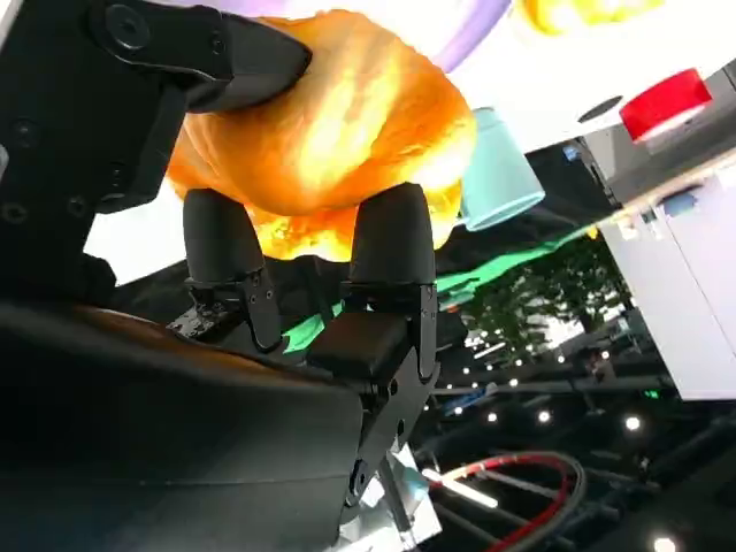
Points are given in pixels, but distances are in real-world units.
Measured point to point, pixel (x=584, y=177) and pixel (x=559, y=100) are 0.64 meters apart.
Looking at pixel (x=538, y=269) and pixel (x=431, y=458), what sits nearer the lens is pixel (x=538, y=269).
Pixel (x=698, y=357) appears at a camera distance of 2.31 meters.
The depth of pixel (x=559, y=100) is 0.48 meters.
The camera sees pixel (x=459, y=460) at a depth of 5.45 meters.
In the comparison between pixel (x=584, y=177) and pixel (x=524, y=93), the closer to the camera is pixel (x=524, y=93).
